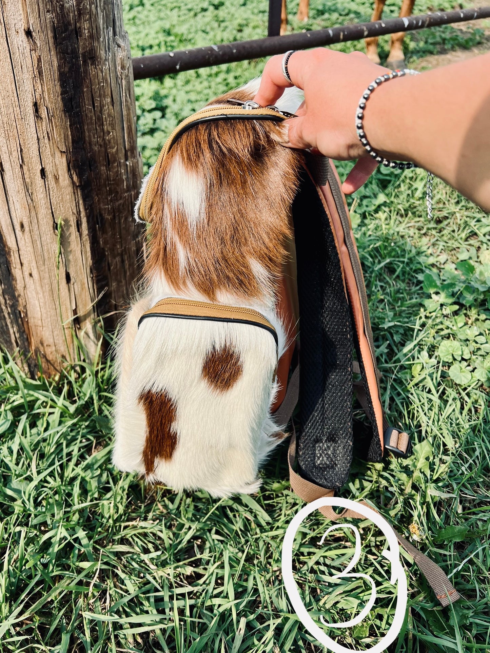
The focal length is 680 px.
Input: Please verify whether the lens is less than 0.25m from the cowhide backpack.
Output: no
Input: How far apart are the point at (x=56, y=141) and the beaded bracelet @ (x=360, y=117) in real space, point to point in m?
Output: Best guess: 0.287m.
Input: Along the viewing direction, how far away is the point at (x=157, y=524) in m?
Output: That's 0.691m.
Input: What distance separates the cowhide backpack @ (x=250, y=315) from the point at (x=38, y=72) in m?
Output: My estimate is 0.273m.
